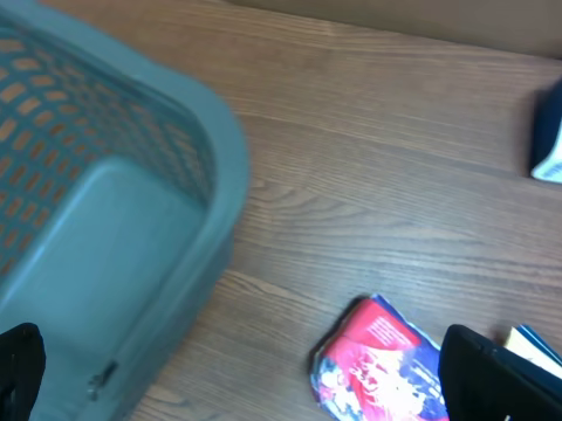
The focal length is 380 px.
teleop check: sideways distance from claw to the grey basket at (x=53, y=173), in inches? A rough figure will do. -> 9 left
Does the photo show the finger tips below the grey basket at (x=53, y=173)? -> yes
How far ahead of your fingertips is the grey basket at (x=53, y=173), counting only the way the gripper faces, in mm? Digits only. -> 365
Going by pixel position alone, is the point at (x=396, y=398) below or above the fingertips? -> below
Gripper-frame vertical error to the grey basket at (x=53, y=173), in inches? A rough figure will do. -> 4 down
